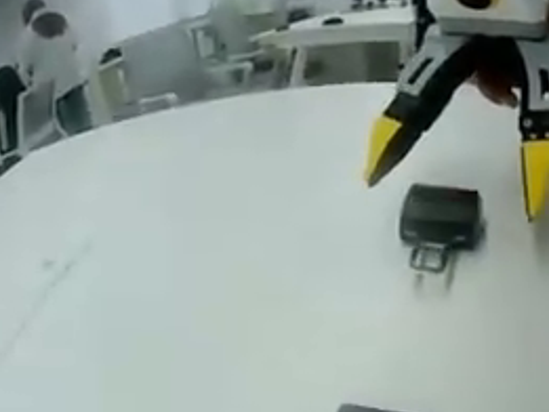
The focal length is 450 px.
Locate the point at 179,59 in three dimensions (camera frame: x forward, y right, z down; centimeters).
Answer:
(300.0, -69.9, -105.3)

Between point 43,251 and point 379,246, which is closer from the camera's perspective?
point 379,246

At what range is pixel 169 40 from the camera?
2.964 meters

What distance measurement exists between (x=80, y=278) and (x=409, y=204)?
0.836ft

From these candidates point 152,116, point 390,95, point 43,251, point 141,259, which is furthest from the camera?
point 152,116

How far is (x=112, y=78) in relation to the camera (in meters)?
3.379

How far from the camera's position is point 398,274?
249 mm

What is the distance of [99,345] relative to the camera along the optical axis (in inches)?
10.05

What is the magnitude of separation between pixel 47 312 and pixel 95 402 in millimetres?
128

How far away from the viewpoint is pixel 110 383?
224 mm

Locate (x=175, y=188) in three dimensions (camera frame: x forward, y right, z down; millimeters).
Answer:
(447, -100, -22)

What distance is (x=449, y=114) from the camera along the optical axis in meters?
0.510

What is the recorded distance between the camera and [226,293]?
0.269 metres

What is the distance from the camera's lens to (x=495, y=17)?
0.822 feet

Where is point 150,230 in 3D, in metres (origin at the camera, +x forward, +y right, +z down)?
(0.378, -0.107, 0.015)

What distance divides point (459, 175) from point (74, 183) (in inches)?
19.13

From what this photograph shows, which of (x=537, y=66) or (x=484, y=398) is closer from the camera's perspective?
(x=484, y=398)

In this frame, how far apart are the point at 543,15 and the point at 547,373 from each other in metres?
0.219

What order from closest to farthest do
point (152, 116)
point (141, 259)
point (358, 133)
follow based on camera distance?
point (141, 259), point (358, 133), point (152, 116)

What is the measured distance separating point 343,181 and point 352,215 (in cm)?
6.0

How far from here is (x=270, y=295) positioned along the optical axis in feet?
0.844

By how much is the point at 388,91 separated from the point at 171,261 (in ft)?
1.492

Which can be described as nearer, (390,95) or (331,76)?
(390,95)
